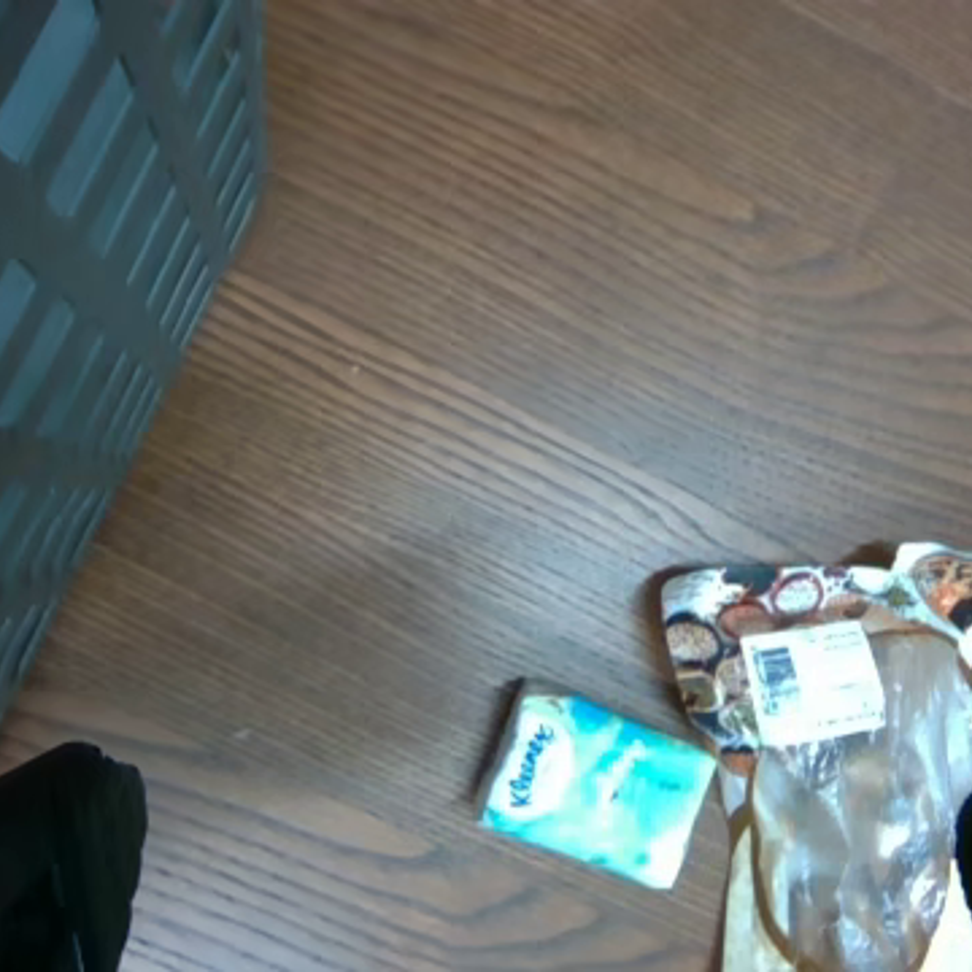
Question: Give an estimate of the overall length of the glossy teal tissue pack. In centimetres, please. Write numbers in words.
Answer: eight centimetres

Question: I want to know how far the glossy teal tissue pack is from the camera. In centimetres, please. Write numbers in words.
Answer: thirty-one centimetres

Question: Ignore everything else; how wide is the glossy teal tissue pack (centimetres)? Write numbers in words.
Answer: five centimetres

